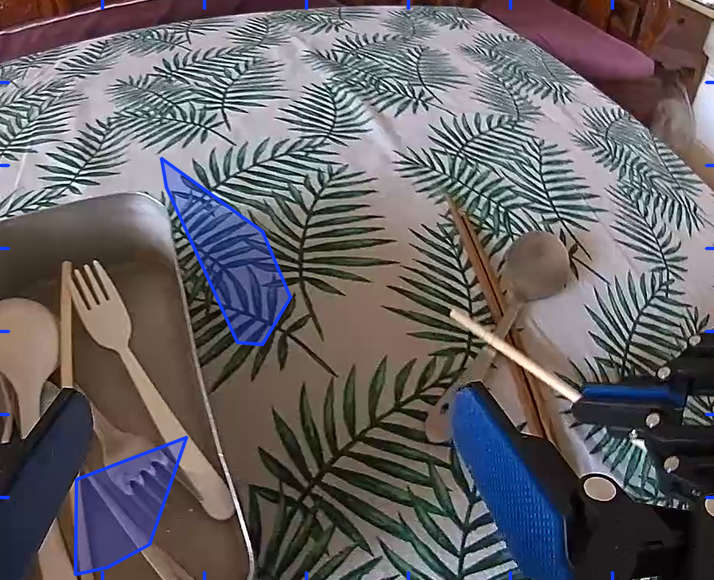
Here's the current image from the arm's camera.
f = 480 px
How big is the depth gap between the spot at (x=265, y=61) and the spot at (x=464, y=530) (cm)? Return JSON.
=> {"result_cm": 26.3}
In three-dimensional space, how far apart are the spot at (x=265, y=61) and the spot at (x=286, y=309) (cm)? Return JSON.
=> {"result_cm": 32.4}
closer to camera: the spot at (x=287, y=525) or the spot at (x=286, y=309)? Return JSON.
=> {"result": "spot at (x=287, y=525)"}
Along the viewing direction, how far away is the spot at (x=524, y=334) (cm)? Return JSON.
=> {"result_cm": 27.0}
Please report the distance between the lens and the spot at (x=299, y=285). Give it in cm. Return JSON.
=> {"result_cm": 27.2}
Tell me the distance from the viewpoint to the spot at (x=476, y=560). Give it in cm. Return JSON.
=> {"result_cm": 18.6}
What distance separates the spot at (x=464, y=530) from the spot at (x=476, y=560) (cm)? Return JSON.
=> {"result_cm": 1.6}
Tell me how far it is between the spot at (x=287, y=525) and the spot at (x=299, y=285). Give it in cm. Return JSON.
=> {"result_cm": 13.4}
